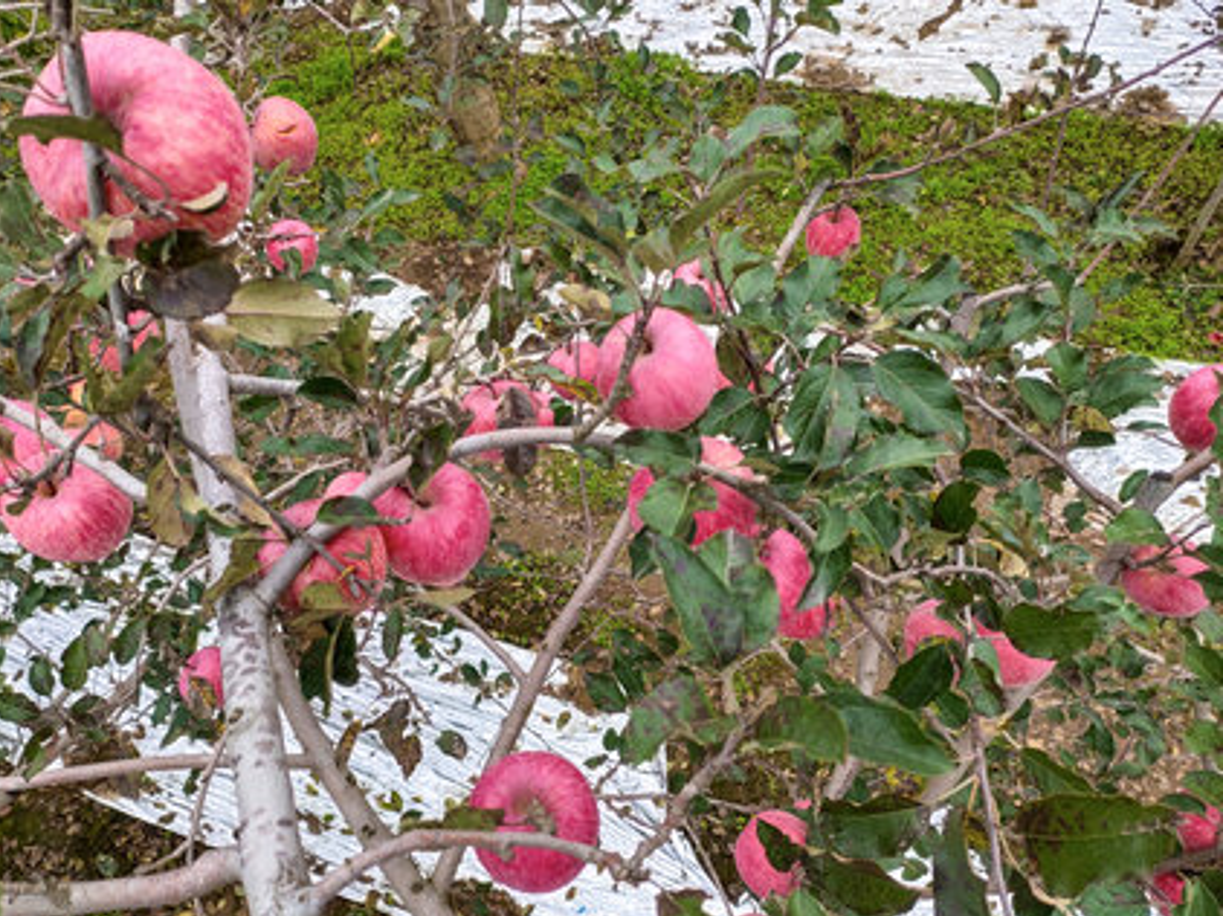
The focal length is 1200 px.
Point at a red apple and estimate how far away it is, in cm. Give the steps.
Pixel: (155, 140)
Edges: (33, 88), (250, 189)
Size in the image = √((250 - 33)² + (189 - 88)²) = 239 px
Real size ≈ 8.3 cm
Depth = focal length · real size / size in the image = 1200 · 8.3 / 239 = 41.7 cm
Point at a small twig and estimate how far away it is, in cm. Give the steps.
Pixel: (543, 671)
Edges: (436, 885), (627, 511)
Size in the image = √((627 - 436)² + (885 - 511)²) = 420 px
Real size ≈ 27.2 cm
Depth = focal length · real size / size in the image = 1200 · 27.2 / 420 = 77.7 cm
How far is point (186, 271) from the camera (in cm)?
38.9
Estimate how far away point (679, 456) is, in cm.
50.5
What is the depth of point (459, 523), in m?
0.61
